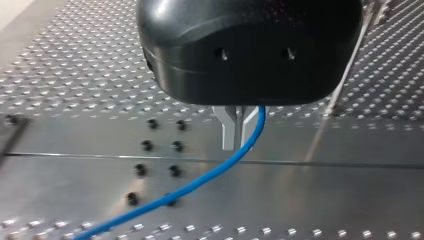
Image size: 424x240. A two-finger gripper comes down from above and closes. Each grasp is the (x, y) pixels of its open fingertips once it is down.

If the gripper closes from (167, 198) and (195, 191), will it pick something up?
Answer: No

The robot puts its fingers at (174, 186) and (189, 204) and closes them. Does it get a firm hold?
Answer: Yes

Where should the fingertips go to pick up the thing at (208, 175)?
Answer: [[177, 183], [187, 204]]

